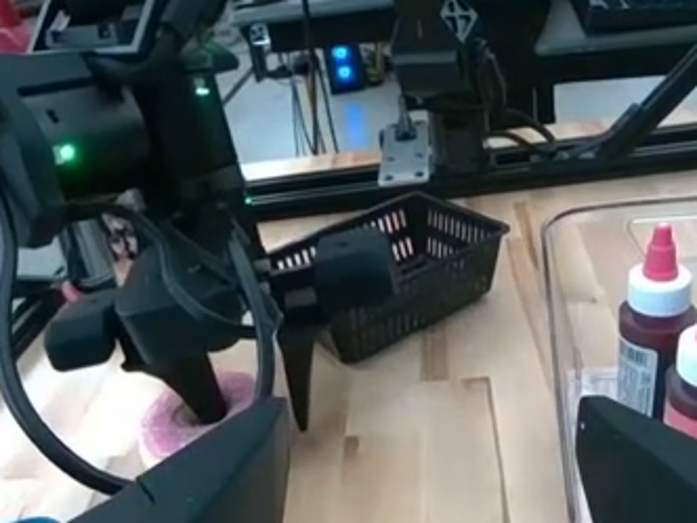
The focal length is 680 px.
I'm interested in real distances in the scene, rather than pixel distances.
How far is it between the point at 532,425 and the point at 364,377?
0.115 m

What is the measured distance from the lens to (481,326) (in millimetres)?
466

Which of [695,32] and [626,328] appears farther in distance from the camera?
[695,32]

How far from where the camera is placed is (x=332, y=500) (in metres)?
0.351

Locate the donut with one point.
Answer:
(181, 425)

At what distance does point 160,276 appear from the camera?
1.051 ft

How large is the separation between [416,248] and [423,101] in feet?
0.512

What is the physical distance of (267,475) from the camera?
88 millimetres

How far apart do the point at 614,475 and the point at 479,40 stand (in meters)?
0.583

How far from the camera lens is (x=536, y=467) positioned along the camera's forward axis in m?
0.346

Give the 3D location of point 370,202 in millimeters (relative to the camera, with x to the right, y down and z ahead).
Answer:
(23, -57, 672)

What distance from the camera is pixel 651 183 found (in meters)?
0.610

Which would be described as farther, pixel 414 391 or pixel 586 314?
pixel 586 314

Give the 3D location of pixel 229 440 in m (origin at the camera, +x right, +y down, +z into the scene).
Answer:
(-0.015, 0.023, 0.086)

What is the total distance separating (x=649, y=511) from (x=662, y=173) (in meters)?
0.613

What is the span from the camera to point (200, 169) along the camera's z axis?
33.6 centimetres

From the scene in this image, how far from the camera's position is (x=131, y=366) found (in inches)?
14.36

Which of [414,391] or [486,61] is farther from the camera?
[486,61]
